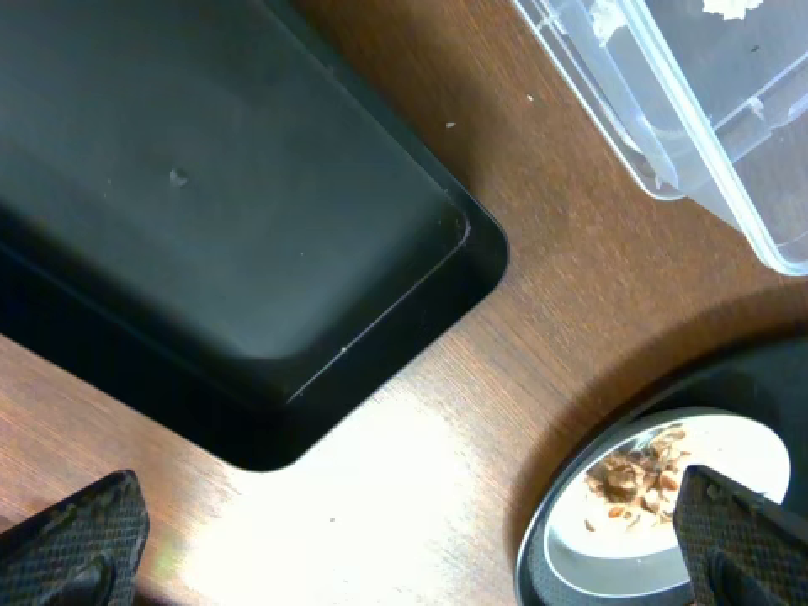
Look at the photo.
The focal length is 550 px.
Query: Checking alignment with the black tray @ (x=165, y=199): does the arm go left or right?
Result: Left
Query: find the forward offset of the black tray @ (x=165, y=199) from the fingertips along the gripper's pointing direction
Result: About 0.180 metres
